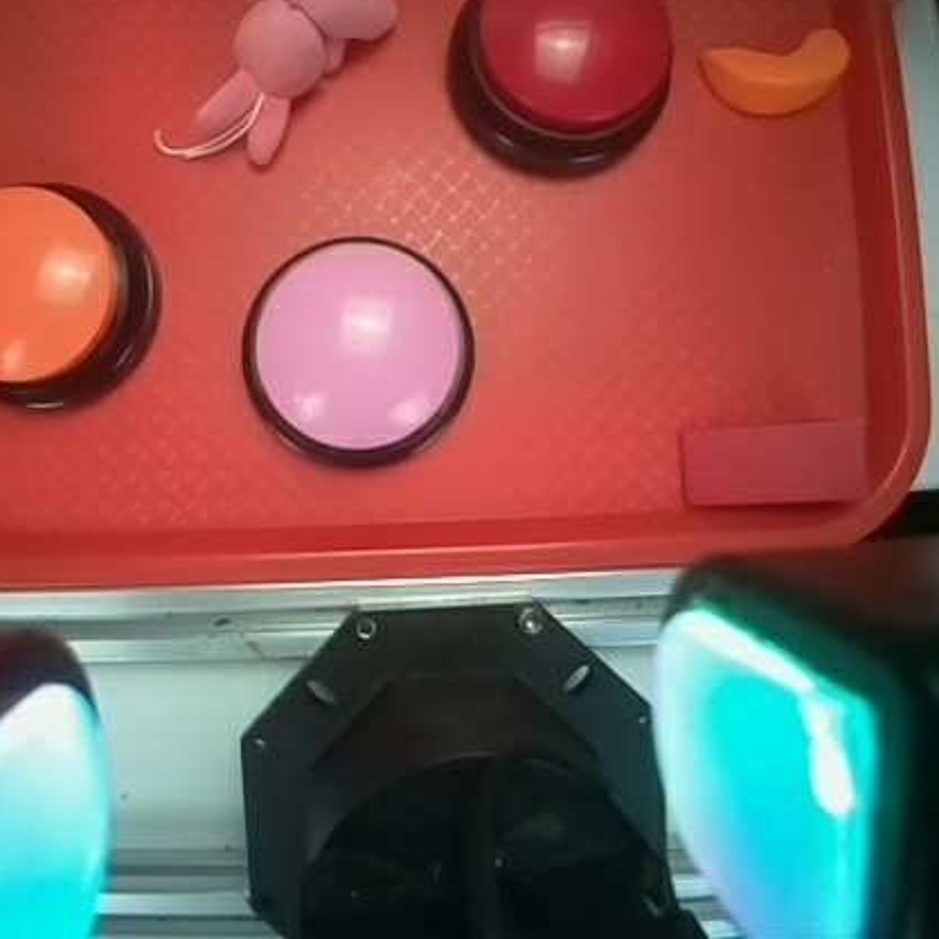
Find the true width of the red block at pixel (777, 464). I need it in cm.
3.0 cm
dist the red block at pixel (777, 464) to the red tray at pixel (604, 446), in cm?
6.7 cm
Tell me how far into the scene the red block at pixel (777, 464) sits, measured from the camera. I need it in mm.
285 mm
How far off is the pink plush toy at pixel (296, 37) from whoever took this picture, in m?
0.270 m
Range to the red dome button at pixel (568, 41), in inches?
10.4 in
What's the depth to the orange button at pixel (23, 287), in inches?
10.1 in
